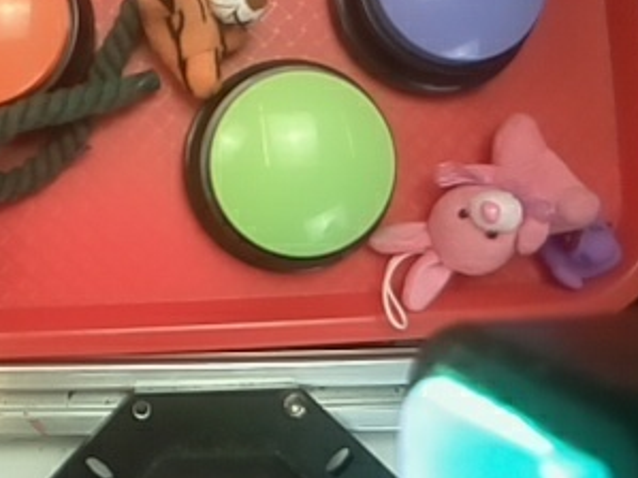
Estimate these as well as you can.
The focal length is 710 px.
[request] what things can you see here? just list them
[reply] round buttons, plush toys, dark green rope, red tray
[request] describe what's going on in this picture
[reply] a red tray seen from above holds some big round buttons, a couple of stuffed animals and a dark rope, with parts of a gripper at the bottom edge.
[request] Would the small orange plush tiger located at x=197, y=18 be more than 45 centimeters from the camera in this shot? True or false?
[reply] False
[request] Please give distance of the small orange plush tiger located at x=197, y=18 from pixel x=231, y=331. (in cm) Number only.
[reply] 12.5
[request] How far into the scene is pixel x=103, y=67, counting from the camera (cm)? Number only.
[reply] 27.2
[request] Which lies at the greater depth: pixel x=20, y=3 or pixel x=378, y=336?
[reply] pixel x=378, y=336
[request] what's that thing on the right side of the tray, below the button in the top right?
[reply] it's a pink stuffed animal with a white snout and a little loop of string.
